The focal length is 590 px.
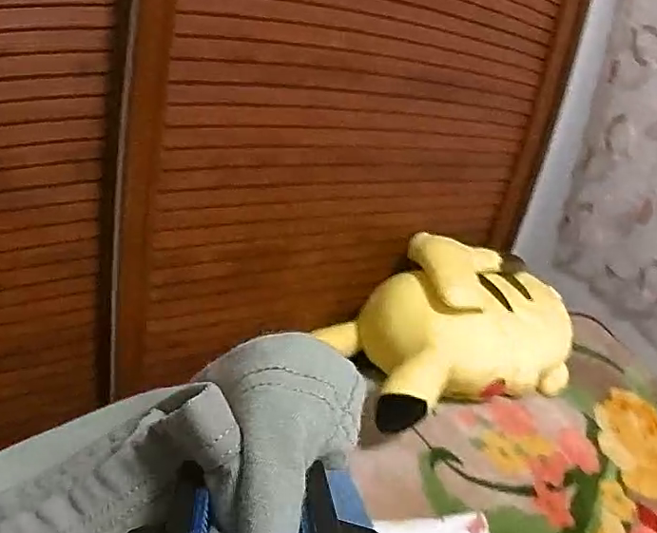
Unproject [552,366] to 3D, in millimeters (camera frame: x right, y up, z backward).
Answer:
(359, -149, -899)

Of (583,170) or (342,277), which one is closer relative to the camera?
(342,277)

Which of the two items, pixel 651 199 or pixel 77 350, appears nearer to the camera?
pixel 77 350

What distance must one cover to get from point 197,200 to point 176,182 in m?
0.039

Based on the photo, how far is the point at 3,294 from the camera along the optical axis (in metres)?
0.623

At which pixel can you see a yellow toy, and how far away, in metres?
[474,330], 0.825 metres

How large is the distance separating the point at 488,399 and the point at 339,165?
393mm

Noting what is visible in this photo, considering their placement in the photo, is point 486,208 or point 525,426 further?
point 486,208

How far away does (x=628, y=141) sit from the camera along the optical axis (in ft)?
5.621

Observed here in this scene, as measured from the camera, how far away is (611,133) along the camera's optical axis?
1.759 metres

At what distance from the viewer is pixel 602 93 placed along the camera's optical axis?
1.763 metres

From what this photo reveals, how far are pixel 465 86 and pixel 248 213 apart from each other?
38.8cm

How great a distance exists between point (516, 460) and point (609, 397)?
323 mm

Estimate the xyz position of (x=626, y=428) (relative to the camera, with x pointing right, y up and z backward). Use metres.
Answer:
(0.511, -0.256, -0.899)

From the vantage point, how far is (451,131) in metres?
0.898

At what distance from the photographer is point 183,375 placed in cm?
83.2

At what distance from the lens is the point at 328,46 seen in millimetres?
689

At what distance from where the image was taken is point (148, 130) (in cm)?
61.3
